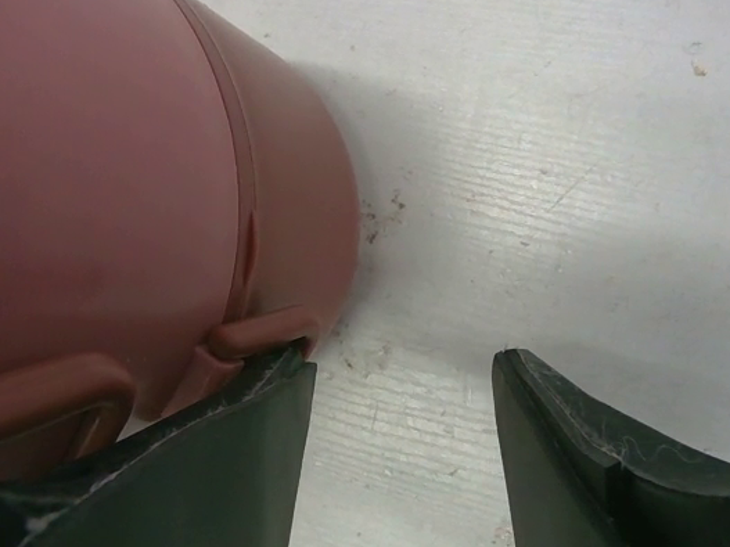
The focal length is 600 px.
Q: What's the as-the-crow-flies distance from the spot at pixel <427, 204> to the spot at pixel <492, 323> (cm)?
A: Approx. 5.0 centimetres.
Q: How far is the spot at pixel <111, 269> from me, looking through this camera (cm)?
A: Approx. 9.8 centimetres.
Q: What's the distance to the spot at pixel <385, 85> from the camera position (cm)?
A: Approx. 22.5 centimetres.
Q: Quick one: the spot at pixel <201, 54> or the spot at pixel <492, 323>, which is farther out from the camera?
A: The spot at pixel <492, 323>.
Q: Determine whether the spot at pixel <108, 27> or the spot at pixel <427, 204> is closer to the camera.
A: The spot at pixel <108, 27>.
